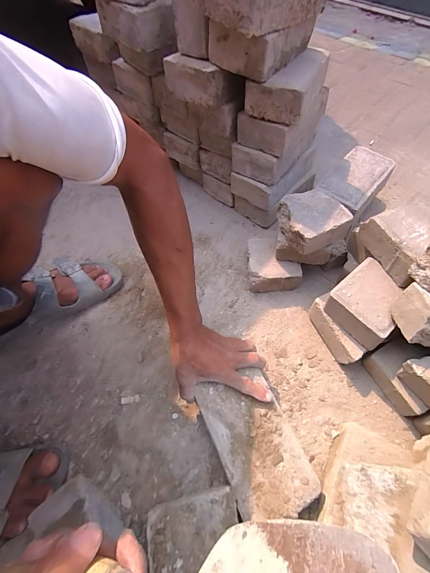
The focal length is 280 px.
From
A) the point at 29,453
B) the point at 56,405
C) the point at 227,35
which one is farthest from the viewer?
the point at 56,405

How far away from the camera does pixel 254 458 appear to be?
0.396 metres

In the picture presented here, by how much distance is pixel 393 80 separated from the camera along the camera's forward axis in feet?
3.405

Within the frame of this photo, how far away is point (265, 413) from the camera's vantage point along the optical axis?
1.368 ft

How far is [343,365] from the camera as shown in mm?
509

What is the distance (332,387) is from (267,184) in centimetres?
41.2

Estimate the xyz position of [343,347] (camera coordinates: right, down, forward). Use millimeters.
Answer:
(222, 99, 467)

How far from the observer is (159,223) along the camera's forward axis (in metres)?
0.327

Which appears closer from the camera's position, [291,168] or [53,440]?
[53,440]

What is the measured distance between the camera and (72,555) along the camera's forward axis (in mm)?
204

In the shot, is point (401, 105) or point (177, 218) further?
point (401, 105)

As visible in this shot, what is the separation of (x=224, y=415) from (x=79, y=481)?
0.185 m

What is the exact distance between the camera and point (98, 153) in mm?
248

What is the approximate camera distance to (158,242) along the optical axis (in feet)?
1.120

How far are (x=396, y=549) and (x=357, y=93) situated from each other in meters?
1.283

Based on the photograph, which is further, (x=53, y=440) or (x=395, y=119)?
(x=395, y=119)

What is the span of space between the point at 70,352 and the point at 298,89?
1.941 ft

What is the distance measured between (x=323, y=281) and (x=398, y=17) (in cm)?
179.6

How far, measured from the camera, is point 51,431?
0.483 m

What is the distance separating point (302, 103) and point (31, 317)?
1.879 ft

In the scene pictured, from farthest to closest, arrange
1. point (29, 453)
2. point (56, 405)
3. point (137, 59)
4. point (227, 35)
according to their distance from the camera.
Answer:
point (137, 59)
point (56, 405)
point (29, 453)
point (227, 35)

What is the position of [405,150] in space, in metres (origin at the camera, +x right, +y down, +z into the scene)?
(0.611, -0.434, 0.799)

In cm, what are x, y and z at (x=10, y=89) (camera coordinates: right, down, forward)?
(-12.8, -12.8, 18.8)
